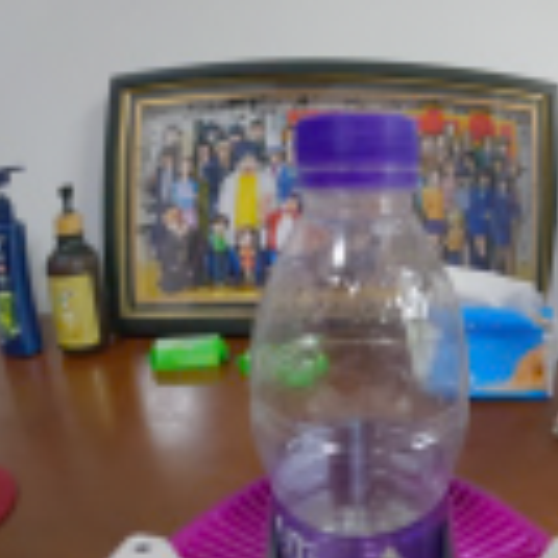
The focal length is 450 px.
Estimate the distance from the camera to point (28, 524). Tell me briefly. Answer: Close to 9.9 inches.
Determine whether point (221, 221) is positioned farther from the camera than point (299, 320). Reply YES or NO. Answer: YES
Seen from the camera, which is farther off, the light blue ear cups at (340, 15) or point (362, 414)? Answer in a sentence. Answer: I'd need a view that shows the light blue ear cups, and this one doesn't.
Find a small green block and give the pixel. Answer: (185, 357)
